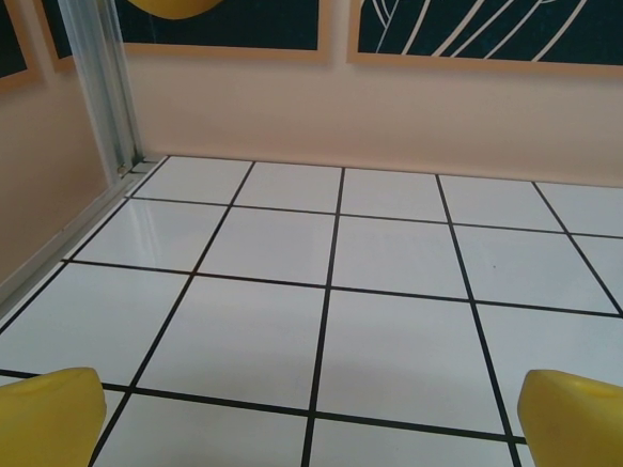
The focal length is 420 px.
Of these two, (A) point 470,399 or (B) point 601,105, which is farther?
(B) point 601,105

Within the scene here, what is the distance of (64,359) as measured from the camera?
0.242 meters

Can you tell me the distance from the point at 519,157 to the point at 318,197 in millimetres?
238

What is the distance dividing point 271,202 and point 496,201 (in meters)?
0.217

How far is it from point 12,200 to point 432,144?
0.416 m

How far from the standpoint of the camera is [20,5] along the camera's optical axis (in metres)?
0.362

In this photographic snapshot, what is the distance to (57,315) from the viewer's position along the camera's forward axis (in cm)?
27.1

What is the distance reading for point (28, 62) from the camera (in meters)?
0.373

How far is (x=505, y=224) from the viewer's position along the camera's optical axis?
0.376 m

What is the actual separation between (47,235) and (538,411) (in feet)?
1.385

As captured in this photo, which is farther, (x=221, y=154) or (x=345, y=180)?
(x=221, y=154)

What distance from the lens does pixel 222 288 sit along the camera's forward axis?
0.298m

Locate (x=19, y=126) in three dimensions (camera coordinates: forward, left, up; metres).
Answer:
(0.364, 0.256, 0.094)

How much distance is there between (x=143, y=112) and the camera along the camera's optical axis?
499 mm

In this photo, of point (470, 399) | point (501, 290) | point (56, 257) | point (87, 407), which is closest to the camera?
point (87, 407)

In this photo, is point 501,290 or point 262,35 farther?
point 262,35

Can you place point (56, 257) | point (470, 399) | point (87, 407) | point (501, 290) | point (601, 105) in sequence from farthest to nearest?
point (601, 105) > point (56, 257) > point (501, 290) > point (470, 399) > point (87, 407)

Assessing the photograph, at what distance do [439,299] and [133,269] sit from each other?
22.3 centimetres

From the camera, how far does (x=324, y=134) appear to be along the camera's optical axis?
1.597 ft

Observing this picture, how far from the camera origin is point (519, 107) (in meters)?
0.445

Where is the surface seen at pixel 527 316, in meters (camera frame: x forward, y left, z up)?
(0.281, -0.143, -0.055)

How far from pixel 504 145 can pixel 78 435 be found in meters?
0.483

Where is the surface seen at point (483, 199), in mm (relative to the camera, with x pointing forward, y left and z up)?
(414, -168, 33)
